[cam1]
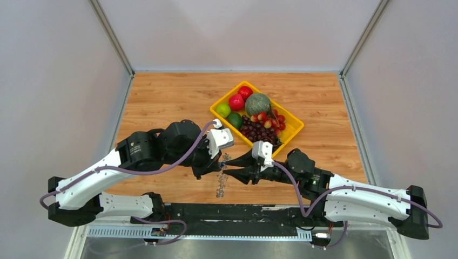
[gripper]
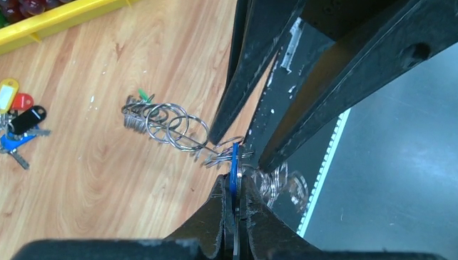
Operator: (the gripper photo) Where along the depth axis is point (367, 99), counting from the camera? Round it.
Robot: I'd say 46 cm.
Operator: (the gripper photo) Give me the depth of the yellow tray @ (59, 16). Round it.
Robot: Approximately 36 cm.
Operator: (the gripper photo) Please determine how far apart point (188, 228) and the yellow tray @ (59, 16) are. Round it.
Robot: Roughly 36 cm in a straight line.
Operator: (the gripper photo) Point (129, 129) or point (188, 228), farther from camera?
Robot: I think point (129, 129).
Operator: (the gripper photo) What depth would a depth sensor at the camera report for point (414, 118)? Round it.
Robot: About 46 cm from the camera.
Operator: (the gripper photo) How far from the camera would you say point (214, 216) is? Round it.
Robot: Point (214, 216) sits about 9 cm away.
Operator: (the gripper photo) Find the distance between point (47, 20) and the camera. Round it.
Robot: That's 36 cm.
